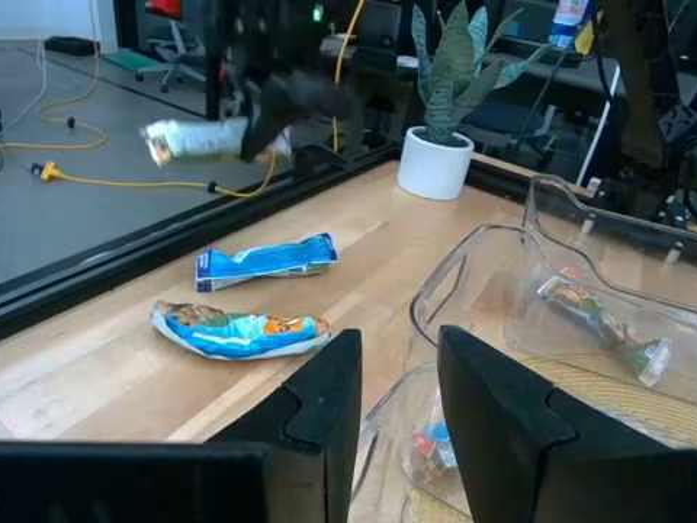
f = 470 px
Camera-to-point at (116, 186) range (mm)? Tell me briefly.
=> 2500 millimetres.
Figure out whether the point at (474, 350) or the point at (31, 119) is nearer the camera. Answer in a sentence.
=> The point at (474, 350) is closer.
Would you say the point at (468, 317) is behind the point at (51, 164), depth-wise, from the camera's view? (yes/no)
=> no
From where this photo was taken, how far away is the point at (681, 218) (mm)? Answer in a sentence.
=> It's roughly 634 millimetres from the lens.
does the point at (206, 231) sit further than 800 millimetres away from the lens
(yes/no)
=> no
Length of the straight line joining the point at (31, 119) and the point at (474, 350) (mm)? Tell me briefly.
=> Estimated: 3826 millimetres.
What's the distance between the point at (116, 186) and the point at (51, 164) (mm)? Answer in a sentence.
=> My estimate is 423 millimetres.
